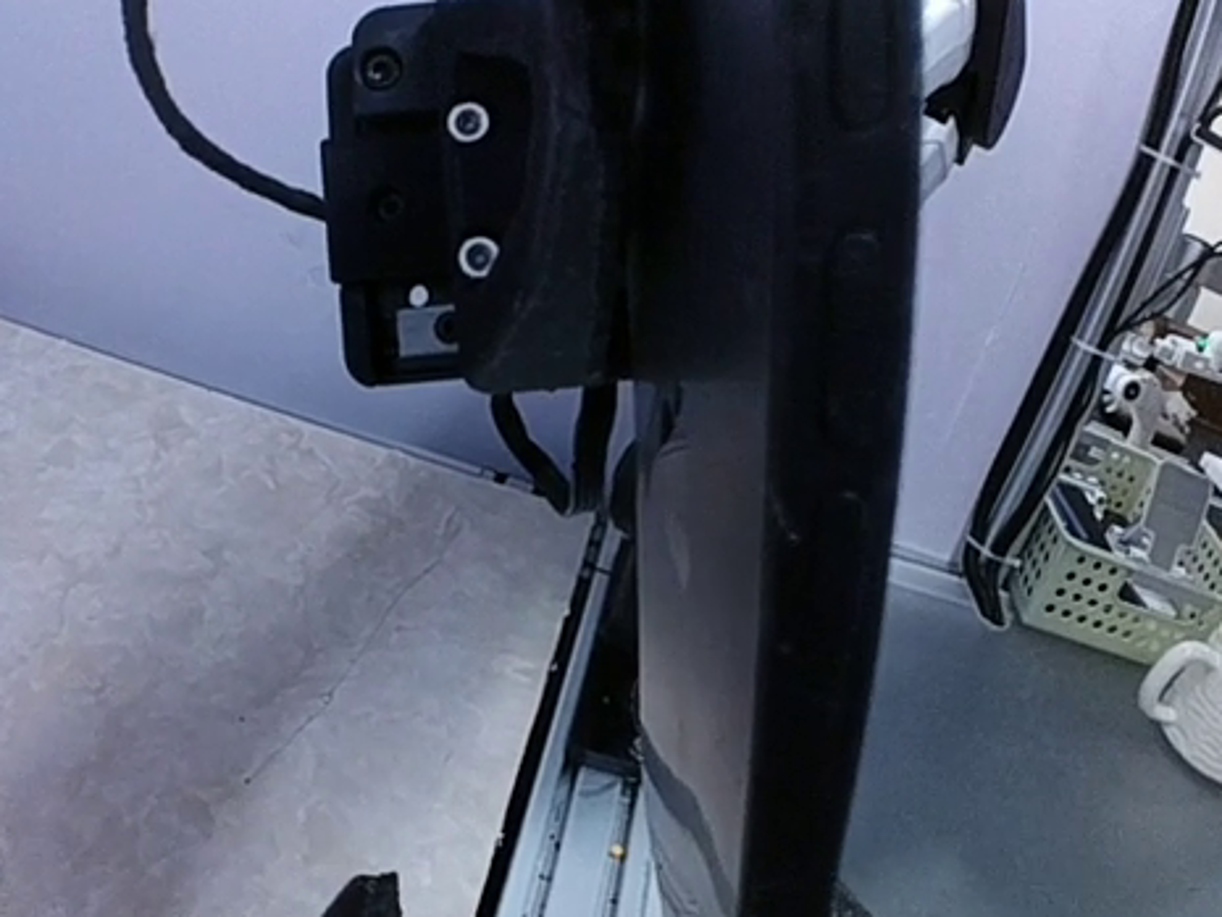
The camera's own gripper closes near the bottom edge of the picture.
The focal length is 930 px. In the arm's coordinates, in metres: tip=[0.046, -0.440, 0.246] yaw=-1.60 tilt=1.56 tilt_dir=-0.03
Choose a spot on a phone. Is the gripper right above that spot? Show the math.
Phone: pixel (776, 482)
Going straight down, the gripper lands: below the picture
Error right in the picture ≈ -0.005 m
Error up in the picture ≈ -0.011 m (as if seen from straight overhead; perspective puts the point's pixel above the landing spot)
Picture right, in the arm's axes = (cos(yaw), sin(yaw)) = (cos(-1.60), sin(-1.60)) = (-0.029, -1.000)
Picture up, in the arm's axes = (-sin(yaw), cos(yaw)) = (1.000, -0.029)
Move = error right × picture right + error up × picture up = -0.005 × (-0.029, -1.000) + (-0.011) × (1.000, -0.029) = (-0.011, 0.005) m
Target = tip + move = (0.046, -0.440) + (-0.011, 0.005) = (0.035, -0.435) m
Length of the move = √((-0.011)² + 0.005²) = 0.012 m
Lined up (within 0.02 m)? 0.012 < 0.02, so yes
